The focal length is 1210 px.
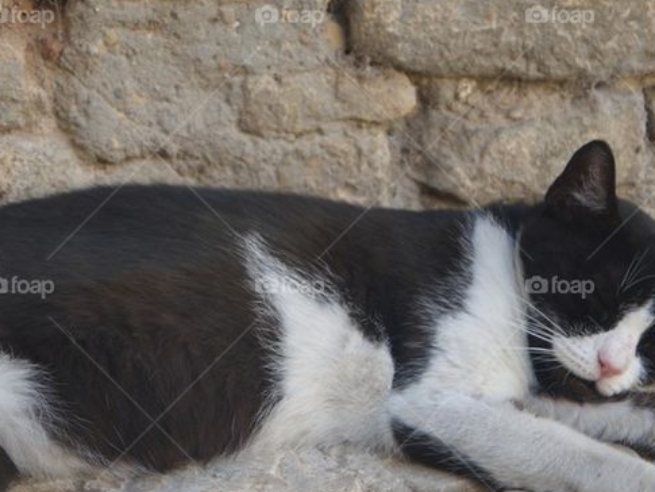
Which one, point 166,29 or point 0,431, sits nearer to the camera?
point 0,431

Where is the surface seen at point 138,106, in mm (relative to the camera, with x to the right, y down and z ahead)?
(-515, -380, 3300)

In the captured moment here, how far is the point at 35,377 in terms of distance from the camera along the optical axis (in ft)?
8.98

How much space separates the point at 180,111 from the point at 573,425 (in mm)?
1354

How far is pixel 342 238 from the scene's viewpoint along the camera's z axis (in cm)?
318

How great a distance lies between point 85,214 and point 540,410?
1292 millimetres

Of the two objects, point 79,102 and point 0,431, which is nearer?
point 0,431

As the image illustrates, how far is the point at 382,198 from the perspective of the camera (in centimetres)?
363

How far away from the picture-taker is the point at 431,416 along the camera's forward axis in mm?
2939

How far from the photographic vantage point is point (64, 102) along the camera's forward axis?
326 centimetres

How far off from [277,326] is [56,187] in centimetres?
78

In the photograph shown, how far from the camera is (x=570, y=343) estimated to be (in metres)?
3.08

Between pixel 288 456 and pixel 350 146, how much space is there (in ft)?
3.31

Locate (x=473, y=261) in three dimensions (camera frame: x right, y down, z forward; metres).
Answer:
(0.38, 0.04, 3.20)

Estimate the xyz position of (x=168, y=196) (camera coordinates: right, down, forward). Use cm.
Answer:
(-40, -12, 306)

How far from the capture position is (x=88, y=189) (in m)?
3.09

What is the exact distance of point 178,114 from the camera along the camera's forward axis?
335 centimetres

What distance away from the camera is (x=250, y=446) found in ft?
9.73

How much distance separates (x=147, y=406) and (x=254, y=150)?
94 centimetres

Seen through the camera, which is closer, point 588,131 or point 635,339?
point 635,339

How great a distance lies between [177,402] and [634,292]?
1176mm
